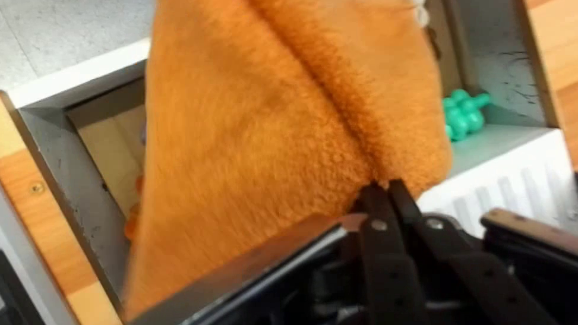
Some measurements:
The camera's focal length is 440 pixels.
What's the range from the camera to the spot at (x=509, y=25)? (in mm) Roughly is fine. 298 millimetres
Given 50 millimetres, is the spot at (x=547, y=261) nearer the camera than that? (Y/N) N
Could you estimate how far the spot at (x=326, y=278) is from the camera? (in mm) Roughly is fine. 110 millimetres
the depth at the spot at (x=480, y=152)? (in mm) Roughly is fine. 304 millimetres
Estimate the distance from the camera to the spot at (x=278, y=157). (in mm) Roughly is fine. 158 millimetres
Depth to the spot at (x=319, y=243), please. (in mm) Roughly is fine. 109 millimetres
